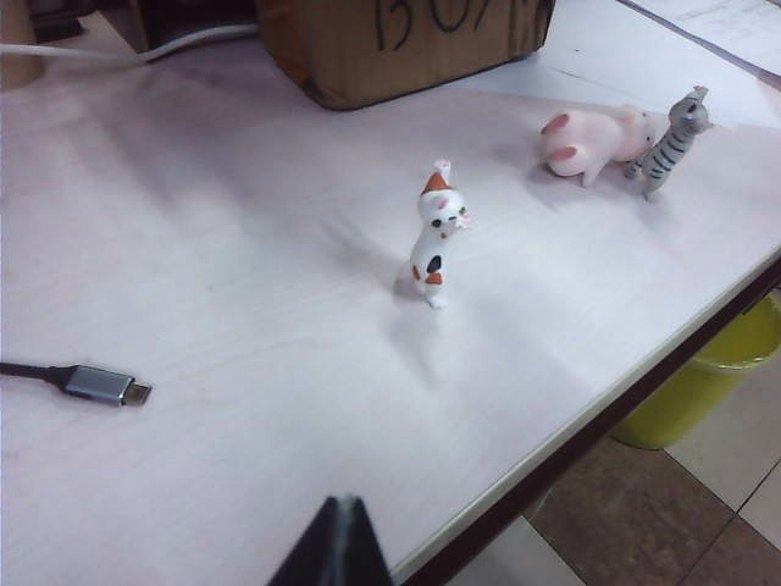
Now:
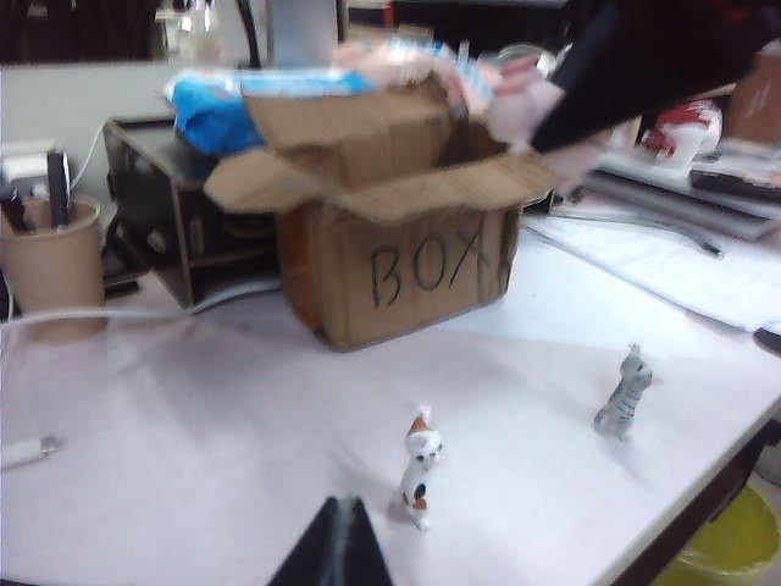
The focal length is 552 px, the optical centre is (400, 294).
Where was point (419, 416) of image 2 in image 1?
[436, 173]
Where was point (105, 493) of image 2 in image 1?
[51, 262]
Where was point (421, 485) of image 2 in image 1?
[436, 257]
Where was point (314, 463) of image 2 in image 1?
[305, 234]
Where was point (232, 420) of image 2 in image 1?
[203, 184]
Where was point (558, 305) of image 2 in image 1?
[606, 63]
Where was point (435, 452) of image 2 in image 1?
[455, 215]
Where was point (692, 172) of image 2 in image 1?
out of view
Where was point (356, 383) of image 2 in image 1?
[356, 148]
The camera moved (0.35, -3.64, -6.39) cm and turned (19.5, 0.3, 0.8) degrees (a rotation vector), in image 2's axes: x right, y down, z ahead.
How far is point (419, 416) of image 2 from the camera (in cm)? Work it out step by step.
Match in image 1: (436, 173)
Lens distortion: small
Without the rotation = (436, 173) rotated by (-19.5, -0.3, -0.8) degrees = (432, 363)
Parallax in y = 363 - 416 = -53 px
Pixels from centre = 363 - 294 = 69 px
Depth = (focal length * move down - pixels from centre * move ahead) / parallax = (552 * (-3.64) - 69 * (-6.39)) / (-53) = (-2009.28 - (-440.91)) / (-53) = -1568.37 / (-53) = 29.6 cm
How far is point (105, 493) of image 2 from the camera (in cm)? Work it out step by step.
Match in image 1: (51, 262)
Lens distortion: small
Without the rotation = (51, 262) rotated by (-19.5, -0.3, -0.8) degrees = (33, 460)
Parallax in x = 33 - 105 = -72 px
Pixels from centre = 33 - 400 = -367 px
Depth = (focal length * move right - pixels from centre * move ahead) / parallax = (552 * 0.35 - (-367) * (-6.39)) / (-72) = (193.2 - 2345.13) / (-72) = -2151.93 / (-72) = 29.9 cm
